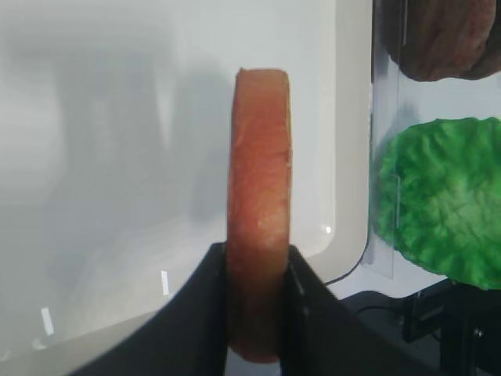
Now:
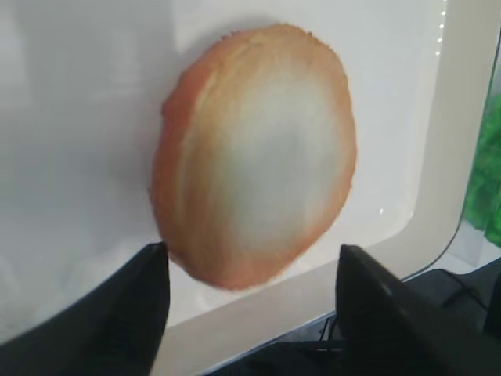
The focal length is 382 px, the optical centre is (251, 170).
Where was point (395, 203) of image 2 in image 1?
[317, 222]
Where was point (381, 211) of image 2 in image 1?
[305, 228]
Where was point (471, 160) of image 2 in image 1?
[367, 182]
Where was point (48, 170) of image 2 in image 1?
[33, 176]
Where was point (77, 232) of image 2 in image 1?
[51, 225]
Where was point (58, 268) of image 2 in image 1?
[34, 254]
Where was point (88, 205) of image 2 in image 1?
[59, 205]
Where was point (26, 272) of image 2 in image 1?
[10, 254]
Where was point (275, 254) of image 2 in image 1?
moved
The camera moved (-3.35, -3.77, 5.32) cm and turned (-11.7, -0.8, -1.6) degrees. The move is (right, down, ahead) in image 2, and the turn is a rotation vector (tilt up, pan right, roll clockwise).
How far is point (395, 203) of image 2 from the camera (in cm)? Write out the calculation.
Same point in image 1: (317, 222)
Lens distortion: small
Corrected for the turn = (317, 222) rotated by (11.7, 0.8, 1.6) degrees = (322, 146)
Shift in x = 322 − 395 = -73 px
Pixels from centre = 322 − 251 = 71 px
Depth = (focal length × move right − pixels from centre × move ahead) / shift = (382 × (-3.35) − 71 × 5.32) / (-73) = (-1279.7 − 377.72) / (-73) = -1657.42 / (-73) = 22.7 cm
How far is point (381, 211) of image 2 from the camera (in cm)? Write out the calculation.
Same point in image 1: (305, 228)
Lens distortion: small
Corrected for the turn = (305, 228) rotated by (11.7, 0.8, 1.6) degrees = (309, 151)
Shift in x = 309 − 381 = -72 px
Pixels from centre = 309 − 251 = 58 px
Depth = (focal length × move right − pixels from centre × move ahead) / shift = (382 × (-3.35) − 58 × 5.32) / (-72) = (-1279.7 − 308.56) / (-72) = -1588.26 / (-72) = 22.1 cm
